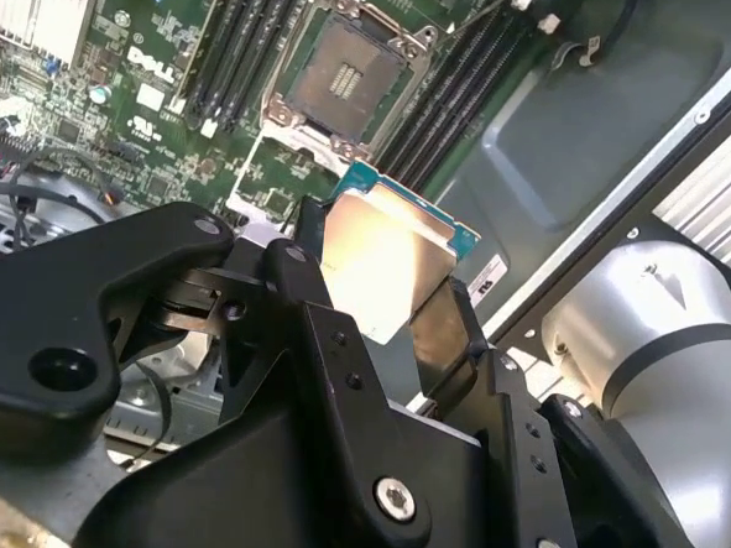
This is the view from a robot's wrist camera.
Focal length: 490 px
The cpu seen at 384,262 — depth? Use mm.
150
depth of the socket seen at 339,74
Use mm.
290
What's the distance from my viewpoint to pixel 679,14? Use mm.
204
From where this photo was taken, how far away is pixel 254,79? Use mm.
287
